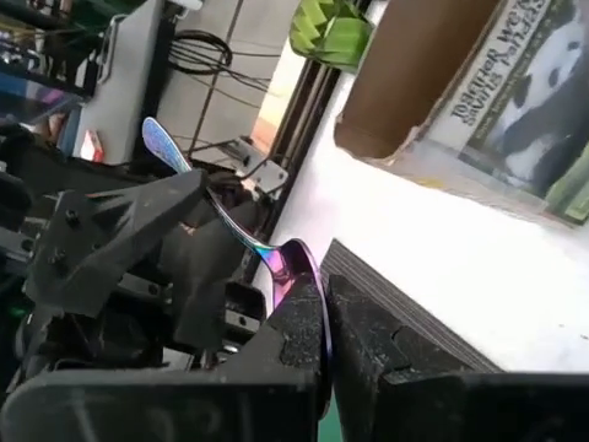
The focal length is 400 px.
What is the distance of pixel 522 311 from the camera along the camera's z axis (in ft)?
1.286

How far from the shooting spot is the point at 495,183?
260mm

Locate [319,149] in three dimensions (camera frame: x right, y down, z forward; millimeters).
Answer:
(43, -122, 676)

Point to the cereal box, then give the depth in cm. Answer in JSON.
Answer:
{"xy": [527, 91], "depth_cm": 21.9}

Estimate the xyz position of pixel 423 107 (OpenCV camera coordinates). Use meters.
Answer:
(0.083, -0.072, 0.254)

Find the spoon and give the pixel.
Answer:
[238, 227]

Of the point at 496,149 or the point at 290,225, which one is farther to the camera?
the point at 290,225

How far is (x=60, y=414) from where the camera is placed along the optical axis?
0.034 meters

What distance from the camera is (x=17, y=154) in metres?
0.432

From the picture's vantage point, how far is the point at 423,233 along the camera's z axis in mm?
493

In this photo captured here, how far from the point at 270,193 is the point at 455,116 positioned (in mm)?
500

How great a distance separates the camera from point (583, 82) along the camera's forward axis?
0.239 m

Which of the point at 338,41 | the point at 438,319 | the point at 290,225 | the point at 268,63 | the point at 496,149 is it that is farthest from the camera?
the point at 268,63

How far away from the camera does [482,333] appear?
0.417m

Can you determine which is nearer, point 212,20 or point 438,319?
point 438,319

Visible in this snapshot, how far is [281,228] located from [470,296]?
36.7cm

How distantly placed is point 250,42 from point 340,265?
5.703 feet

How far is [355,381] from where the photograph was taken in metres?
0.072
